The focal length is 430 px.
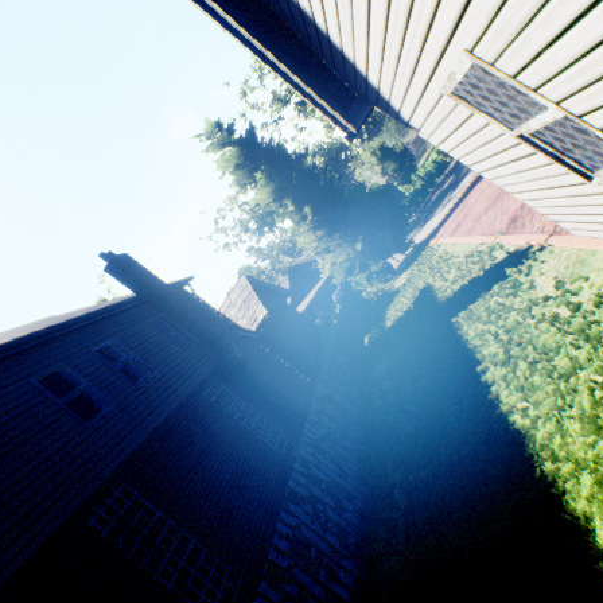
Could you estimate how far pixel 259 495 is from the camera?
10.2 meters

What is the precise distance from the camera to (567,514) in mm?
3183

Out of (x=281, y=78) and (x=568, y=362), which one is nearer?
(x=568, y=362)

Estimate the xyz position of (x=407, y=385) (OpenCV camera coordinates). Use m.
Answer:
(1.92, 1.52, 8.33)

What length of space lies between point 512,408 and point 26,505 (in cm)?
701

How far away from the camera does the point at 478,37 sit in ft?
8.68

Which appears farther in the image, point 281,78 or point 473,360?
point 473,360

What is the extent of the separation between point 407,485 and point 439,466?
720 millimetres

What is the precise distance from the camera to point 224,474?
10080mm

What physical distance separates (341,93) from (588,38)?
4.05 metres

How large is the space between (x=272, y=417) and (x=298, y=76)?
10.5m

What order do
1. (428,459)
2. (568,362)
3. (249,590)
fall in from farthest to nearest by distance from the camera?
(249,590) > (428,459) > (568,362)

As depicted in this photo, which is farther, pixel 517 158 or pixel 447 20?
pixel 517 158

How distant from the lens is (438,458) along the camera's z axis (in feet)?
18.3

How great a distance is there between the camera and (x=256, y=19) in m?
4.51

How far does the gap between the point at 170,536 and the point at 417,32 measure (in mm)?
8405

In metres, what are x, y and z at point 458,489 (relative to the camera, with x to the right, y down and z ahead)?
(1.53, 1.83, 4.59)

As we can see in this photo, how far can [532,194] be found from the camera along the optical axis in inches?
209

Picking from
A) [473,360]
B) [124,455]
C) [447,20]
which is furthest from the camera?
[124,455]

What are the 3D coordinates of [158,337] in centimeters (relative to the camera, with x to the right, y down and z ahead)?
(-442, 106, 1310)

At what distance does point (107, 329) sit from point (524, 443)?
1067 cm

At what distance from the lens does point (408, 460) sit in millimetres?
6375

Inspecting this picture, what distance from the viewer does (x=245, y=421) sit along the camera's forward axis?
12.3 meters
